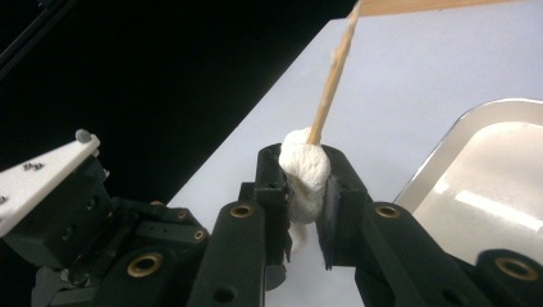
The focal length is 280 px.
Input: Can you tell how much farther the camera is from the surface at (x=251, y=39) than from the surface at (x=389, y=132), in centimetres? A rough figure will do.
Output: 67cm.
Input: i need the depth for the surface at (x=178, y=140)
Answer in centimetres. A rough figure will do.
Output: 97cm.
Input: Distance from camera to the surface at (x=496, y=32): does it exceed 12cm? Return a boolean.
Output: True
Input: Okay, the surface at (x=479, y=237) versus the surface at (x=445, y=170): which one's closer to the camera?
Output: The surface at (x=479, y=237).
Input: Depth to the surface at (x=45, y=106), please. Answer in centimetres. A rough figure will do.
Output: 80cm.
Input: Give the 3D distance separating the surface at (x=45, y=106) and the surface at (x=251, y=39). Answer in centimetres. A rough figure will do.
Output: 66cm.
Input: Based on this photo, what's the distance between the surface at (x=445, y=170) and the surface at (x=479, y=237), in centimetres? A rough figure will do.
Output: 5cm.
